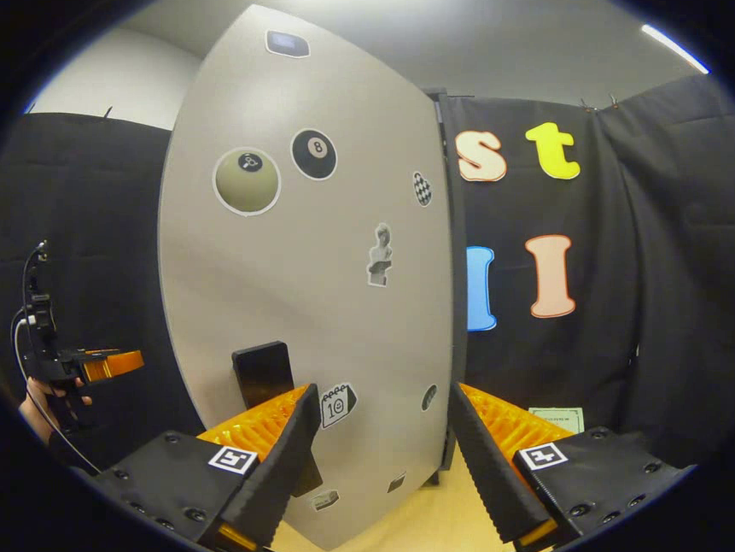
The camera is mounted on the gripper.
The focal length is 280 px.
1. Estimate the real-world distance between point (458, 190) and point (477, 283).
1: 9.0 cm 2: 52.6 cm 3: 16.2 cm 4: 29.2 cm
2: 52.6 cm
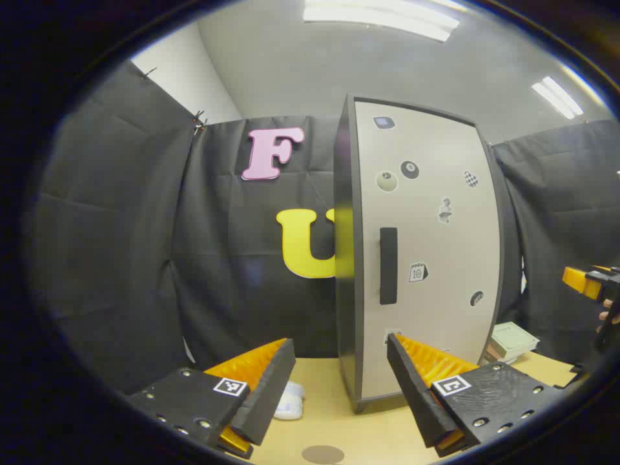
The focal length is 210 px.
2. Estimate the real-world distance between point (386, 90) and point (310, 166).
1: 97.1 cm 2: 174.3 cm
2: 174.3 cm
